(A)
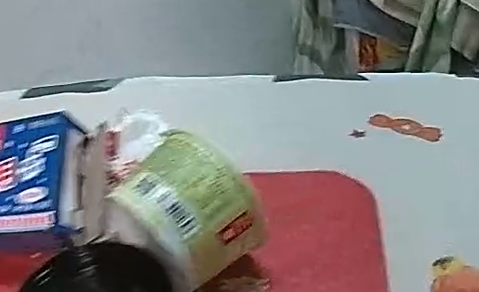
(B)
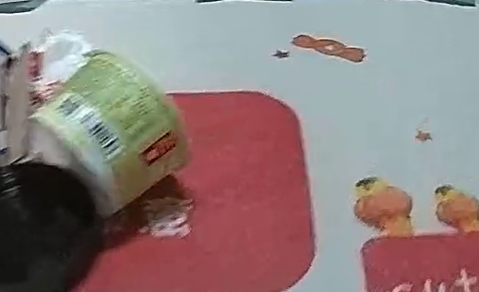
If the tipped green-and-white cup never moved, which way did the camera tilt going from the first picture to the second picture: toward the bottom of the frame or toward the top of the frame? Toward the bottom of the frame.
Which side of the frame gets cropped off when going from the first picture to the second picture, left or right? Left.
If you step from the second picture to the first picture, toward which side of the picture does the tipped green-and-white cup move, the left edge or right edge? Right edge.
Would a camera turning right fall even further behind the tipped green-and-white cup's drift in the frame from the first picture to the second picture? Yes.
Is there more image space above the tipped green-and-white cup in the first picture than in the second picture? Yes.
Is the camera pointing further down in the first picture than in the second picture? No.
